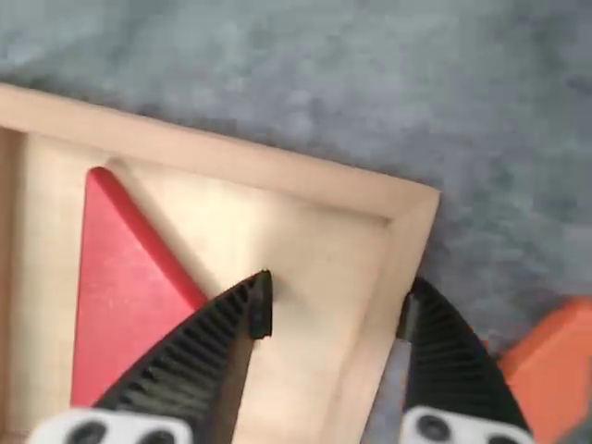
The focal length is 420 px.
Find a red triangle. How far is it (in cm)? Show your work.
Pixel: (136, 291)
Opposite edges: (78, 286), (203, 294)
Span in the image = √((203 − 78)² + (294 − 286)²) = 125 px
Physical span ≈ 4.8 cm
Depth = focal length × physical span ÷ span in the image = 420 × 4.8 ÷ 125 = 16.1 cm
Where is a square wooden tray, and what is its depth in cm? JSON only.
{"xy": [239, 208], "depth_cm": 14.2}
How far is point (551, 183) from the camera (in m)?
0.127
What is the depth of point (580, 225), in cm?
12.8
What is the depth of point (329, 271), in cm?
14.0
